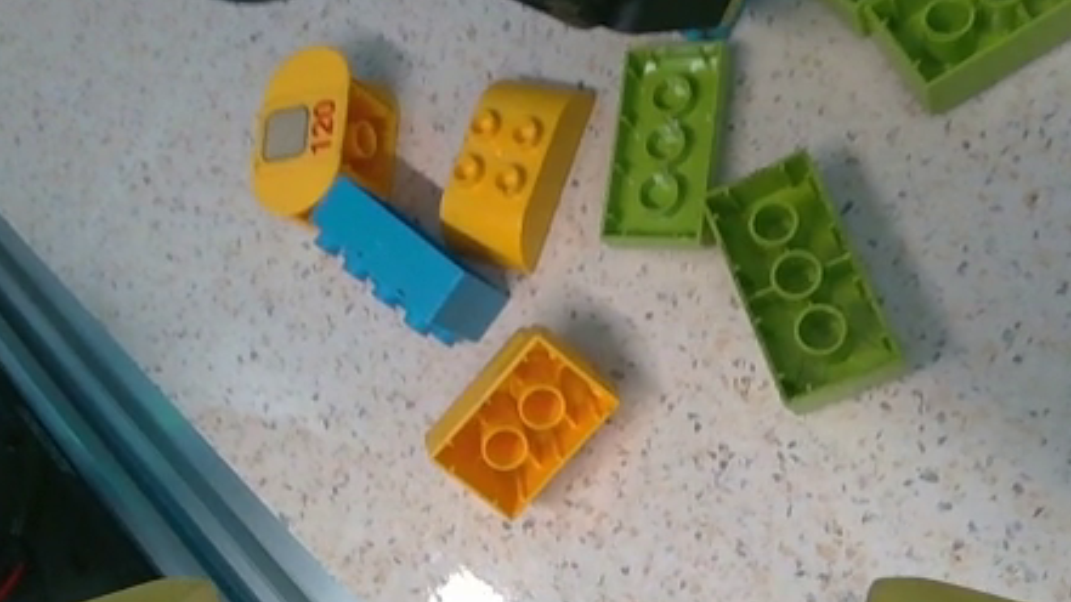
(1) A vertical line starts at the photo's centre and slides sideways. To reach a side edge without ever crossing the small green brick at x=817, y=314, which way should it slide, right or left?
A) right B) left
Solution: B) left
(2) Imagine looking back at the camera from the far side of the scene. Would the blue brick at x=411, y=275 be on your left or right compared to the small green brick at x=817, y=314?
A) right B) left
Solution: A) right
